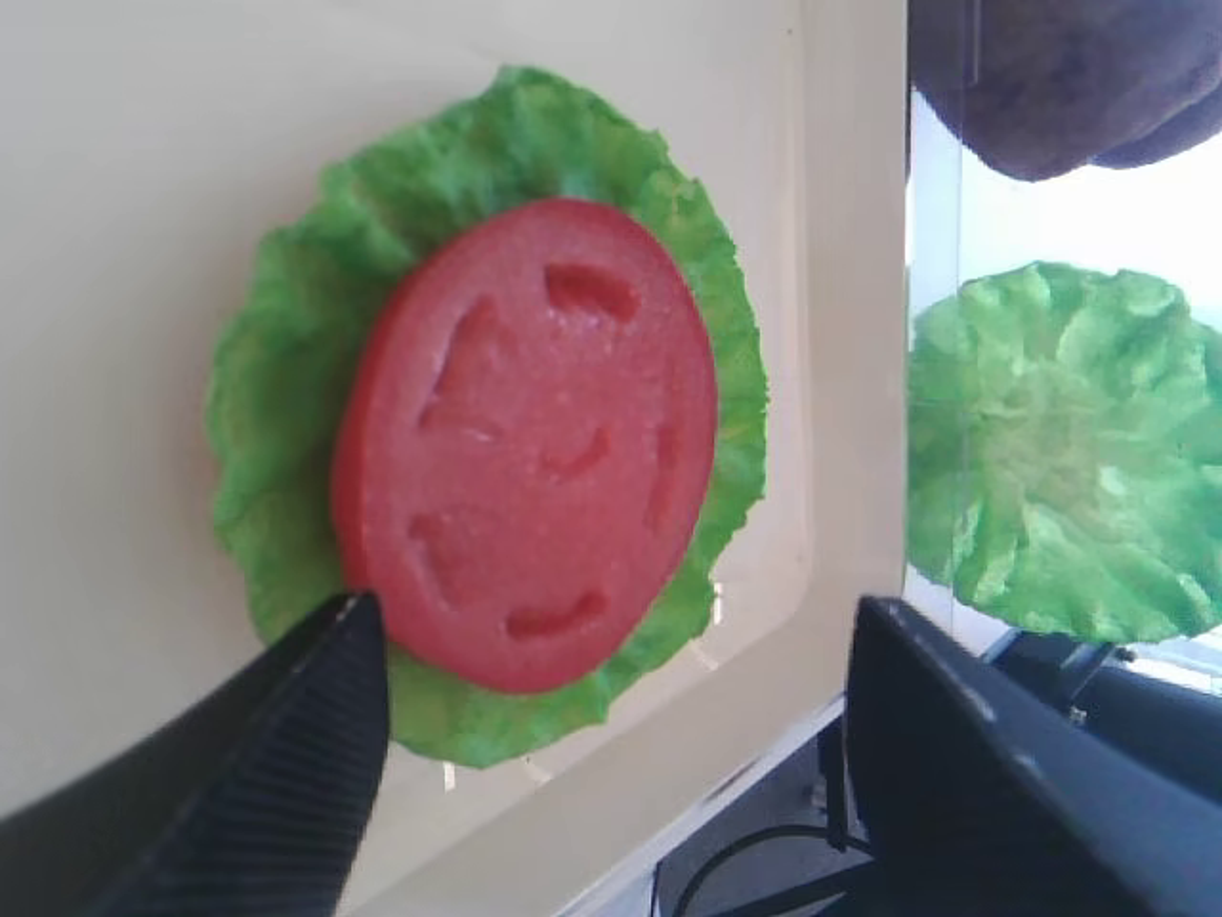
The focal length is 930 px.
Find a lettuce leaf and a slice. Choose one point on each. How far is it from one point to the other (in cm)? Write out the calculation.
Lettuce leaf: pixel (1066, 383), depth ≈ 27.4 cm
Slice: pixel (524, 449), depth ≈ 15.1 cm
Difference across the image ≈ 14.7 cm
Depth difference = 27.4 − 15.1 = 12.3 cm
Straight-line distance = √(difference across the image² + depth difference²) = √(14.7² + 12.3²) = 19.2 cm
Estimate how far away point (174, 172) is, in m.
0.139
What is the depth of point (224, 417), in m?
0.129
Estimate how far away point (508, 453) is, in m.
0.150
